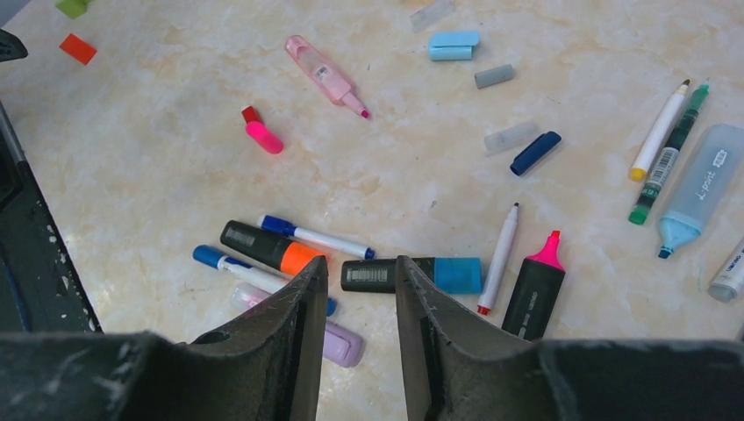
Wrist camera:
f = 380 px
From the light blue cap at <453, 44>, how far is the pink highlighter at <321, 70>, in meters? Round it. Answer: 0.13
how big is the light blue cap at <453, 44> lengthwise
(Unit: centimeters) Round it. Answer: 4
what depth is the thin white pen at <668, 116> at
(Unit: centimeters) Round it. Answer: 27
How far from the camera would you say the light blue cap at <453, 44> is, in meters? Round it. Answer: 0.33
